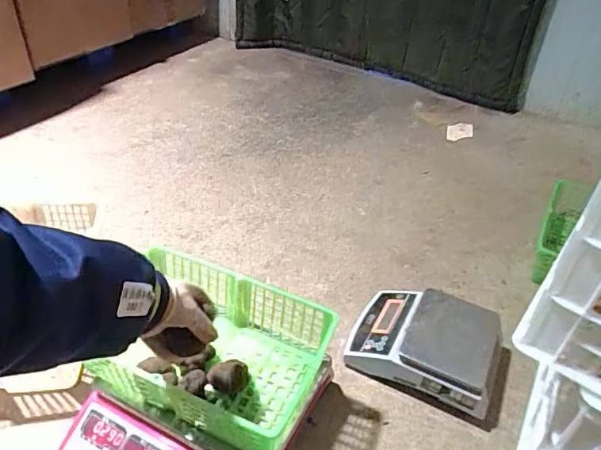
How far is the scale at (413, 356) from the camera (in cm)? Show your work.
Opposite edges: (359, 315), (497, 370)
Real size ≈ 26.8 cm
Apparent size = √((497 − 359)² + (370 − 315)²) = 149 px
Focal length ≈ 480 px
Depth = focal length × real size / apparent size = 480 × 26.8 / 149 = 86.3 cm
